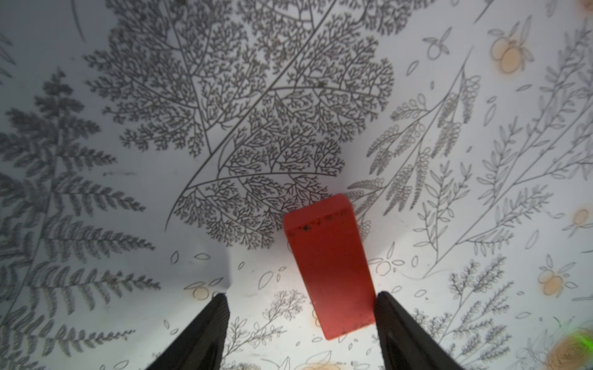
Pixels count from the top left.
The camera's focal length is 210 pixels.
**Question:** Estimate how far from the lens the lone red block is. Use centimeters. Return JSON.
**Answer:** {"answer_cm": 8.9}

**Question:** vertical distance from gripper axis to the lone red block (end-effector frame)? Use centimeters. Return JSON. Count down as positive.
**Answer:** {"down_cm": -1.9}

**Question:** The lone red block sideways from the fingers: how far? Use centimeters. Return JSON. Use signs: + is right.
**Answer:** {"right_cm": 1.3}

